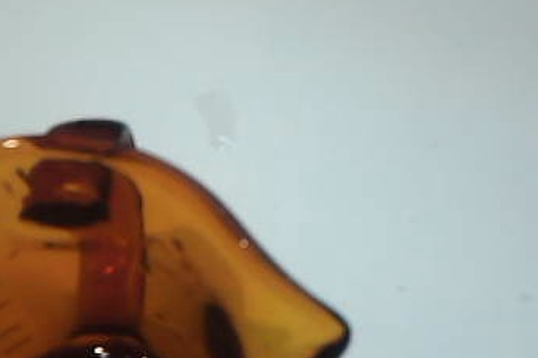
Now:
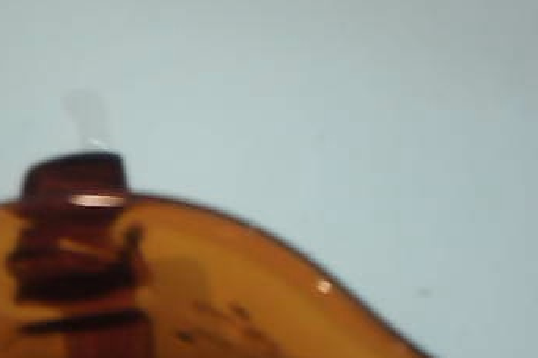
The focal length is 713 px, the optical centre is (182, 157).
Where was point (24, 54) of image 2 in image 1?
[163, 58]
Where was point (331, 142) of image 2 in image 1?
[438, 153]
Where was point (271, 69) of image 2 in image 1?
[386, 84]
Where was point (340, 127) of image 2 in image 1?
[449, 141]
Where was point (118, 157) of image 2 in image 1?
moved
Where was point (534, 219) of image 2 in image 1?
out of view
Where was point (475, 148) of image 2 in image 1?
out of view
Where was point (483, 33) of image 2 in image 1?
out of view
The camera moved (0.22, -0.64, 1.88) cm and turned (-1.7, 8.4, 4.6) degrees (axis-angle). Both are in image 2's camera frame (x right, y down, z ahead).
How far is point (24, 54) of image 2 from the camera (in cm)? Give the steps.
Match in image 1: (163, 58)
Lens distortion: small
Without the rotation = (163, 58) rotated by (1.7, -8.4, -4.6) degrees = (48, 41)
Parallax in x = 48 - 24 = 24 px
Pixels from centre = 48 - 182 = -134 px
Depth = (focal length * move right - pixels from centre * move ahead) / parallax = (713 * 0.22 - (-134) * 1.88) / 24 = (156.86 - (-251.92)) / 24 = 408.78 / 24 = 17.0 cm
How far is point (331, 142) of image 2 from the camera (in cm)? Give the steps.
Match in image 1: (438, 153)
Lens distortion: small
Without the rotation = (438, 153) rotated by (1.7, -8.4, -4.6) degrees = (323, 117)
Parallax in y = 117 - 142 = -25 px
Pixels from centre = 117 - 157 = -40 px
Depth = (focal length * move down - pixels from centre * move ahead) / parallax = (713 * (-0.64) - (-40) * 1.88) / (-25) = (-456.32 - (-75.2)) / (-25) = -381.12 / (-25) = 15.2 cm
